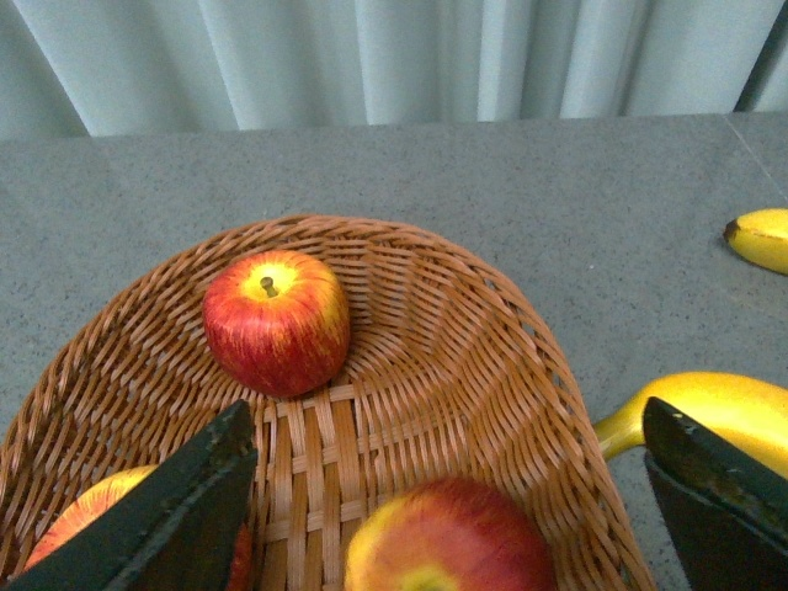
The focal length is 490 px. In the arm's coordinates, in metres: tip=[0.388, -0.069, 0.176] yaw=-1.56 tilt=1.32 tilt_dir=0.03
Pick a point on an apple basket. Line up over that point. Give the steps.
Apple basket: pixel (456, 382)
Going straight down, the gripper lands at: (433, 544)
Offset right in the image ≈ 0.017 m
Offset up in the image ≈ 0.097 m
Image right, in the arm's axes = (cos(yaw), sin(yaw)) = (cos(-1.56), sin(-1.56)) = (0.011, -1.000)
Image up, in the arm's axes = (-sin(yaw), cos(yaw)) = (1.000, 0.011)
Move = offset right · image right + offset up · image up = 0.017 · (0.011, -1.000) + 0.097 · (1.000, 0.011) = (0.097, -0.016) m
Goal = tip + move = (0.388, -0.069) + (0.097, -0.016) = (0.485, -0.085) m
Length of the move = √(0.097² + (-0.016)²) = 0.098 m
Lined up to begin with (within 0.02 m)? 0.098 ≥ 0.02, so no
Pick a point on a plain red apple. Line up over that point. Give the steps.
Plain red apple: pixel (275, 308)
Going straight down, the gripper lands at: (433, 544)
Offset right in the image ≈ -0.067 m
Offset up in the image ≈ 0.098 m
Image right, in the arm's axes = (cos(yaw), sin(yaw)) = (cos(-1.56), sin(-1.56)) = (0.011, -1.000)
Image up, in the arm's axes = (-sin(yaw), cos(yaw)) = (1.000, 0.011)
Move = offset right · image right + offset up · image up = -0.067 · (0.011, -1.000) + 0.098 · (1.000, 0.011) = (0.097, 0.068) m
Goal = tip + move = (0.388, -0.069) + (0.097, 0.068) = (0.485, -0.001) m
Length of the move = √(0.097² + 0.068²) = 0.118 m
Lined up to begin with (within 0.02 m)? 0.118 ≥ 0.02, so no
